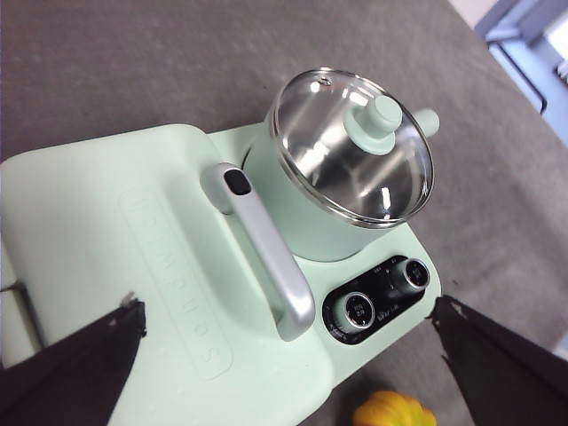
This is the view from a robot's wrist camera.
Prompt: Checking: how far is the spot at [234, 73] from my camera right now?
Response: Approx. 529 mm.

Prompt: What depth would a depth sensor at the camera report for the spot at [148, 248]?
Response: Approx. 288 mm.

Prompt: What depth would a depth sensor at the camera report for the spot at [397, 214]?
Response: Approx. 329 mm.

Prompt: Compute the depth of the spot at [211, 338] in camera coordinates.
Response: Approx. 275 mm.

Prompt: Assess if the spot at [265, 157] is at a larger distance from the camera than the spot at [145, 13]. True or false?
Response: False.

Prompt: how far away is the spot at [413, 413] from the camera in this shot
Response: Approx. 372 mm.

Prompt: Distance from the spot at [413, 413] to the spot at [211, 338]?
Response: Approx. 216 mm.

